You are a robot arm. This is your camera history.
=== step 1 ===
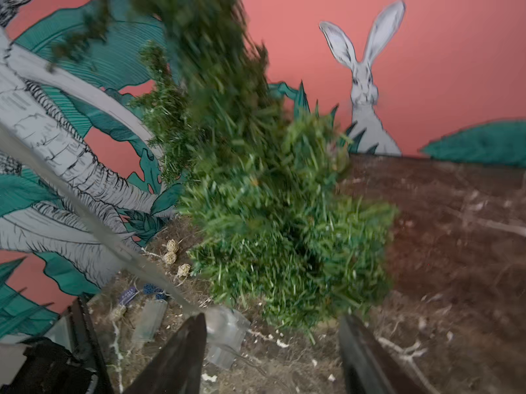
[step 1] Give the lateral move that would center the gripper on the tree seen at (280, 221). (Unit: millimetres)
8 millimetres to the right
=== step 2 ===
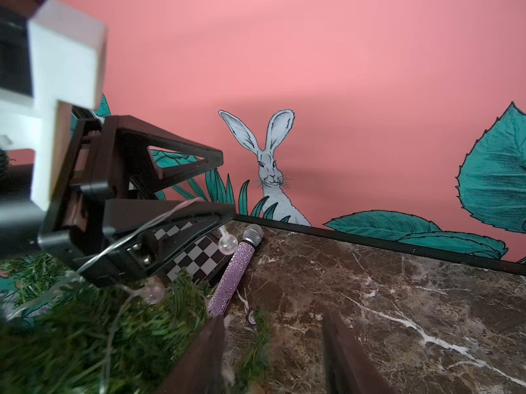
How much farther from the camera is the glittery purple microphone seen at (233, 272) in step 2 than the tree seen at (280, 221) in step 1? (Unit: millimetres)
304 millimetres
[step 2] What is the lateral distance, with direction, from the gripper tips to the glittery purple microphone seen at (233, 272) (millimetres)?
83 millimetres to the left
